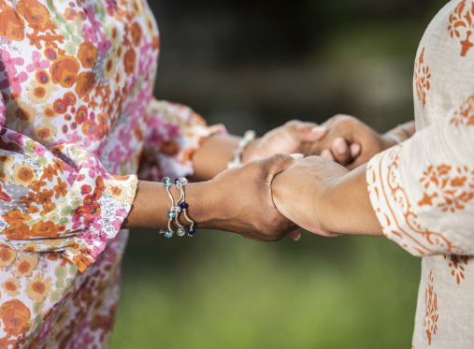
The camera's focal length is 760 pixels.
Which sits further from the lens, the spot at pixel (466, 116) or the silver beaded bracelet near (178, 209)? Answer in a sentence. The silver beaded bracelet near (178, 209) is more distant.
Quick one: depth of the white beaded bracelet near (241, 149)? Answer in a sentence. That's 1143 millimetres.
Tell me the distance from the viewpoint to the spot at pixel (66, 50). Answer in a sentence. It's about 874 millimetres away.
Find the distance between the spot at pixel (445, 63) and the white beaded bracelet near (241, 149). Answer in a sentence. I'd say 432 millimetres.
